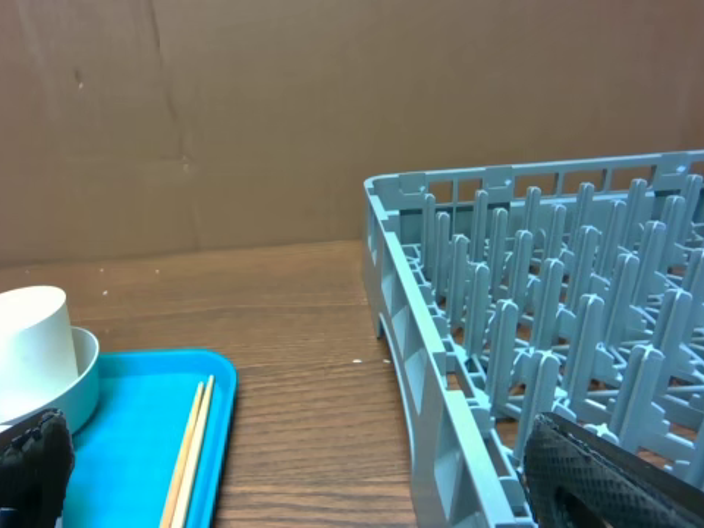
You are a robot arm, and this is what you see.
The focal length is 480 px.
Horizontal side of the teal tray at (126, 442) where the fingertips appear: right
To place the white cup at (12, 332) at the teal tray at (126, 442), the robot would have to move it horizontally to the right in the image.
Sliding the white cup at (12, 332) over to the teal tray at (126, 442) would move it in the image in this vertical direction: down.
